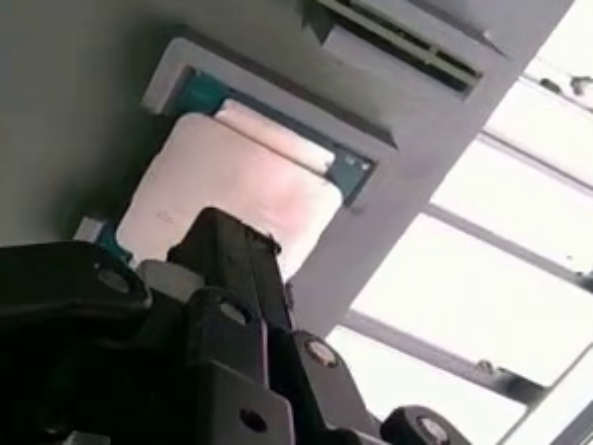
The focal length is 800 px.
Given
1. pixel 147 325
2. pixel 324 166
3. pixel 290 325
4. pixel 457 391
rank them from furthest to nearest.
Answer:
pixel 457 391 → pixel 324 166 → pixel 290 325 → pixel 147 325

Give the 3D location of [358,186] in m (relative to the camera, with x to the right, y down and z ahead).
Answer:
(0.014, -0.008, 0.189)

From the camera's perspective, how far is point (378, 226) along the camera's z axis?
207 mm

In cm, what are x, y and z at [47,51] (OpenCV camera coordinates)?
(-5.7, -3.9, 18.0)

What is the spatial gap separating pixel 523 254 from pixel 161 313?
0.13 m

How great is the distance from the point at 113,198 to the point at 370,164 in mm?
63

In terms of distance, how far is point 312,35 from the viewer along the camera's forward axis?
18.5 centimetres

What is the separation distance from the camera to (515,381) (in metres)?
0.24

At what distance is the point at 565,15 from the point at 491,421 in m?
0.12

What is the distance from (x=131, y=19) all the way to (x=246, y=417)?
113mm

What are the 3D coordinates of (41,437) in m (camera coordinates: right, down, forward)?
(-0.034, 0.029, 0.102)

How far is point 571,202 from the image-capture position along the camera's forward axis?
21.8 centimetres

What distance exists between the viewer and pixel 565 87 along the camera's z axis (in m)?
0.20

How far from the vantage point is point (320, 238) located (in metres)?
0.20

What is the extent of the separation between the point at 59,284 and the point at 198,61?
0.08 m

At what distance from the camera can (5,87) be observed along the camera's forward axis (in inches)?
7.16

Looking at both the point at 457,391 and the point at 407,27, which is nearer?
the point at 407,27

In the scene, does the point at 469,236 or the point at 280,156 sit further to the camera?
the point at 469,236

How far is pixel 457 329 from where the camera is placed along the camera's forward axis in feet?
0.76

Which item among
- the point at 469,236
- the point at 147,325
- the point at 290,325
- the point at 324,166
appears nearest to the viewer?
the point at 147,325

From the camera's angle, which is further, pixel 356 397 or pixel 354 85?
pixel 354 85

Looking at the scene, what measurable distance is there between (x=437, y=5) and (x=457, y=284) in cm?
7.8

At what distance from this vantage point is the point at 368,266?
0.697 ft
